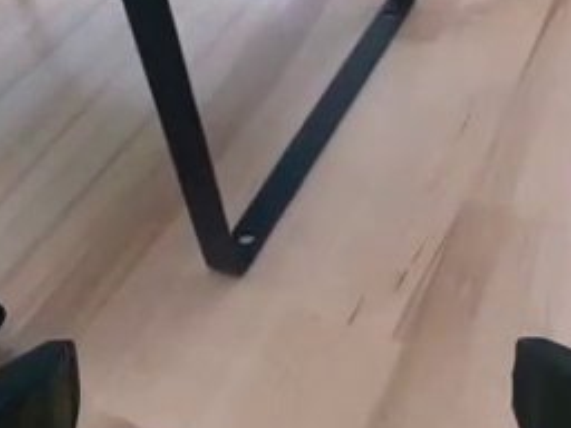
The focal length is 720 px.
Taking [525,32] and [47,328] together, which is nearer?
[47,328]

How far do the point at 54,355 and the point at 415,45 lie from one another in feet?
1.064

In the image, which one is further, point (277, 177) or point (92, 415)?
point (277, 177)

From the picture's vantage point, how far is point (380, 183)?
316mm

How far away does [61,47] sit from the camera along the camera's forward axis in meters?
0.430

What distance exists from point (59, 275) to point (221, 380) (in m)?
0.092

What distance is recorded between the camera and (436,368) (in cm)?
25.1

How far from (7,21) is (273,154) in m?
0.233

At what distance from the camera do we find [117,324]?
279 mm

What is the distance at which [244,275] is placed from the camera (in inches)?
11.38

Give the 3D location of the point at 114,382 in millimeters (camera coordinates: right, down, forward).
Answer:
(-63, 62, 261)

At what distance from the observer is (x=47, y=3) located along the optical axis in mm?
470

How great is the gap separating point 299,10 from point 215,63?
64 mm

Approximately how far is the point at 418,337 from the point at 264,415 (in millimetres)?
62

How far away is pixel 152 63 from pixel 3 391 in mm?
147

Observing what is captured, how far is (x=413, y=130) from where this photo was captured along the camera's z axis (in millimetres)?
338

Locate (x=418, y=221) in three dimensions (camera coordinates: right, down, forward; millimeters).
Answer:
(53, 4, 298)

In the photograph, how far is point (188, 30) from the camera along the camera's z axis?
16.63 inches

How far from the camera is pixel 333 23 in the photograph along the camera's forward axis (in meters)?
0.408

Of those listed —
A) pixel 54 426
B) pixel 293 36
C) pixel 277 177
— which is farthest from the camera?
pixel 293 36

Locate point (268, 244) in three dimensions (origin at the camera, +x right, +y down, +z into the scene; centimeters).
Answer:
(-0.8, 1.3, 29.9)

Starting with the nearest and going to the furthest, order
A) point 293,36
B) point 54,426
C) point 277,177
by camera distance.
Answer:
point 54,426
point 277,177
point 293,36

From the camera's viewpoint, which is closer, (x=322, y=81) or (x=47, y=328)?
(x=47, y=328)
